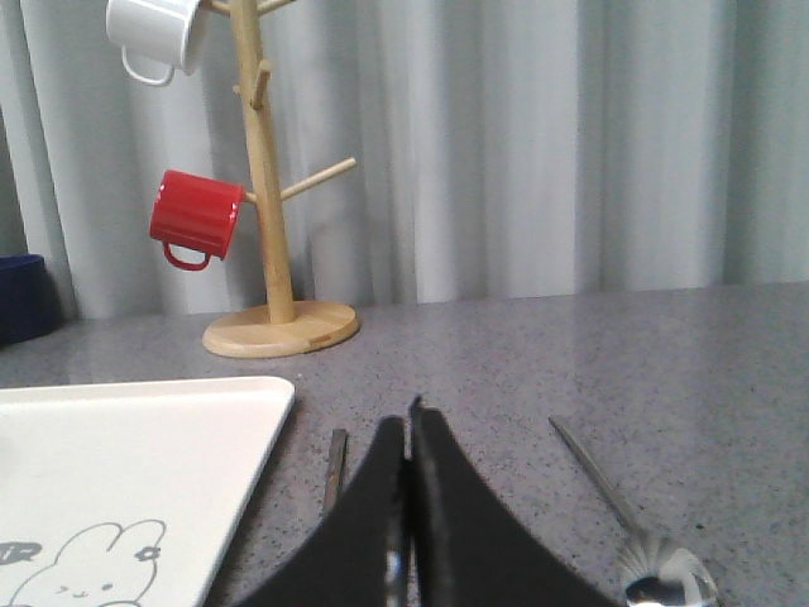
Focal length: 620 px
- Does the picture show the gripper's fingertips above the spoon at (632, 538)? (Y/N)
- Y.
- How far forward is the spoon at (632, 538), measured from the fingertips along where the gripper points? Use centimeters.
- Still 12.6 centimeters.
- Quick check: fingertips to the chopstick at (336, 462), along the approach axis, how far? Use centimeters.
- 21.0 centimeters ahead.
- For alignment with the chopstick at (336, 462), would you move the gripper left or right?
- Left for the chopstick at (336, 462).
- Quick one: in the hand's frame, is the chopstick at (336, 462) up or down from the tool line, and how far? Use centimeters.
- Move the gripper 15.3 centimeters down.
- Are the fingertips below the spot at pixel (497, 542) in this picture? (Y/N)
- N.
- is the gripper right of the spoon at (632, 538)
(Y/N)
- N
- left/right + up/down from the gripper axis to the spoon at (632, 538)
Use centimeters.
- Move the gripper 9.9 centimeters right and 13.1 centimeters down.
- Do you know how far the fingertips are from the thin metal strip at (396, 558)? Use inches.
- About 1.9 inches straight-line.
